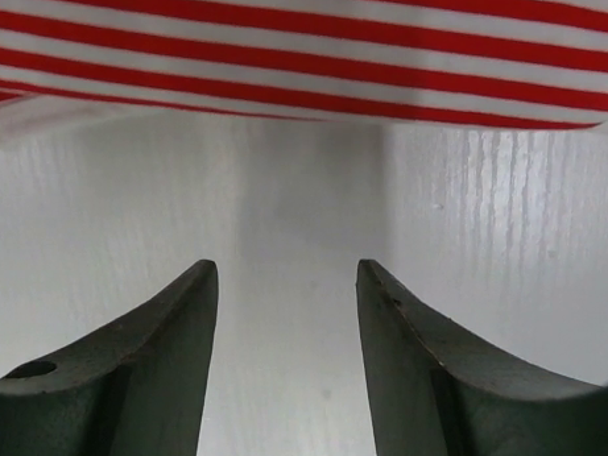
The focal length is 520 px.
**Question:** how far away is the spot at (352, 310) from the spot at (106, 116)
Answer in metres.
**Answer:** ~0.106 metres

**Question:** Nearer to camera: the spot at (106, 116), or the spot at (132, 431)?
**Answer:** It looks like the spot at (132, 431) is nearer.

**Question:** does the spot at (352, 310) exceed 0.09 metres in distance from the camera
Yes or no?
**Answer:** Yes.

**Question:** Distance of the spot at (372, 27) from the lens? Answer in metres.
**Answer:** I'd say 0.133 metres.

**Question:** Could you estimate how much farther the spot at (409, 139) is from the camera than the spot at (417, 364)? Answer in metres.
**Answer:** About 0.074 metres.

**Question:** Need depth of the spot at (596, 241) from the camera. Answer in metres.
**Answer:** Estimated at 0.162 metres.

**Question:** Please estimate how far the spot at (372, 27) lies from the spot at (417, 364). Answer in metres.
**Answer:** Roughly 0.090 metres.

